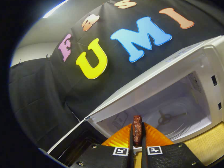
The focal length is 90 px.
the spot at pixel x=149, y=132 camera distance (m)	0.093
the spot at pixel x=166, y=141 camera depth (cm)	6.4
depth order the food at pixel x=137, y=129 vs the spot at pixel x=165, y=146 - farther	food at pixel x=137, y=129
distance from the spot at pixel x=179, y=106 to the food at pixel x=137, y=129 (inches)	10.0
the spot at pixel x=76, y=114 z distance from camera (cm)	82.5
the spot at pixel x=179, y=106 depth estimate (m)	0.241
